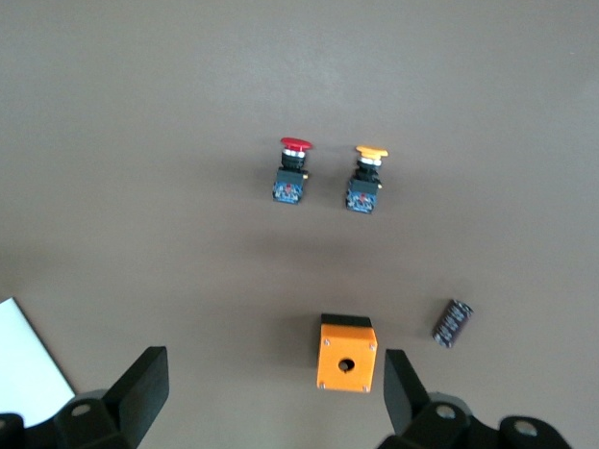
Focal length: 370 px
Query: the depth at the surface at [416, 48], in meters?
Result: 0.435 m.
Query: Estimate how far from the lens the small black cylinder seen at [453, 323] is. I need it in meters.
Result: 0.506 m.
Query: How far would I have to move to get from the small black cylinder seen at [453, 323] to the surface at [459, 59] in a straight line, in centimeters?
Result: 34.1 cm.
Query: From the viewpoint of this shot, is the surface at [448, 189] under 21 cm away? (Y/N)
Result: N.
